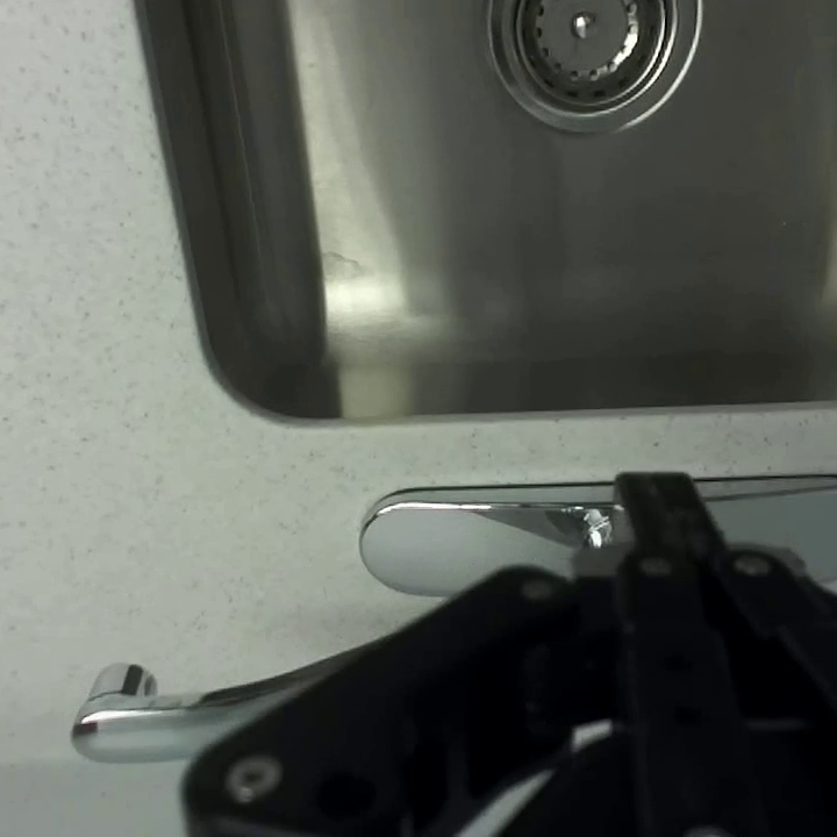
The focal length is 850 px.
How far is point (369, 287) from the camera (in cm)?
52.4
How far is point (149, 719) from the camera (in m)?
0.289
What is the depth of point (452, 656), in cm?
10.5
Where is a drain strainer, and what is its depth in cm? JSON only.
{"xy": [588, 54], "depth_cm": 48.1}
